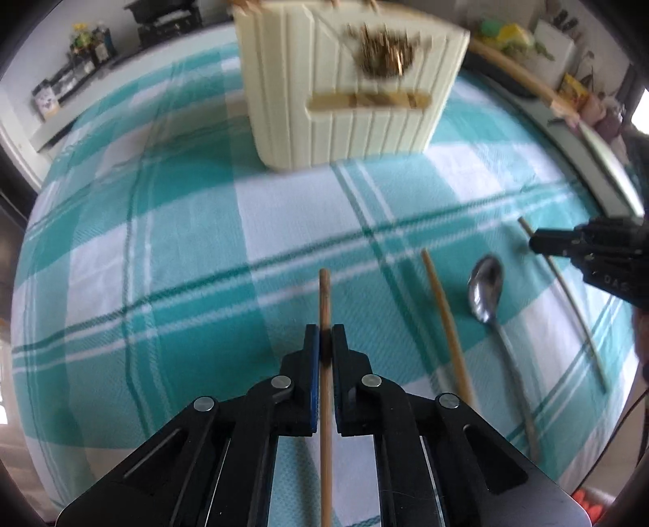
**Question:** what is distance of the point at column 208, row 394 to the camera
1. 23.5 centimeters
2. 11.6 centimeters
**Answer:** 2

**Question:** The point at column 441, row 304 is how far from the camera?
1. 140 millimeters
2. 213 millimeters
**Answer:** 1

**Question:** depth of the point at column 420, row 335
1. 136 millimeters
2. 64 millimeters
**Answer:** 1

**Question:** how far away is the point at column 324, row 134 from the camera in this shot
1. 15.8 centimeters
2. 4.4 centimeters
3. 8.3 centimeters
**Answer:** 1

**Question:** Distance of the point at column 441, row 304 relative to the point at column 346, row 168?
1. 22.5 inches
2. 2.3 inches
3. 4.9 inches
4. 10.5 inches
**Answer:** 3

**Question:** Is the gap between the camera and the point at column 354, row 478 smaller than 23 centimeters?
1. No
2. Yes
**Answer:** 2

